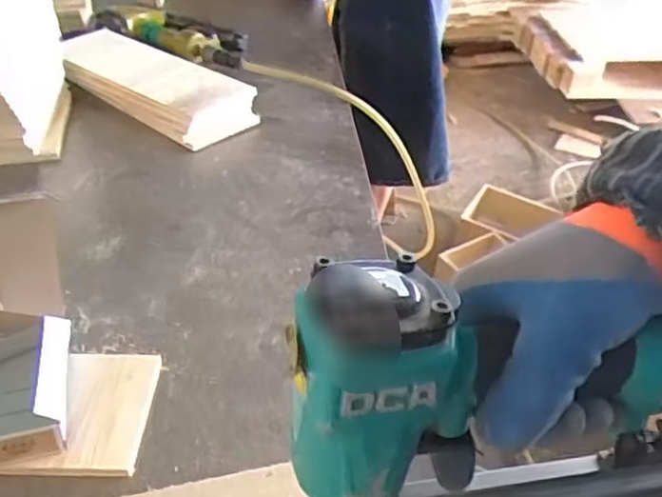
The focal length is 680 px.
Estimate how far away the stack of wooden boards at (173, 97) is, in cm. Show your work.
Opposite edges: (62, 45), (260, 122)
True size: about 31.9 cm
Apparent size = sqrt((260 - 62)^2 + (122 - 45)^2) = 212 px
Distance = focal length * true size / apparent size = 680 * 31.9 / 212 = 102.3 cm
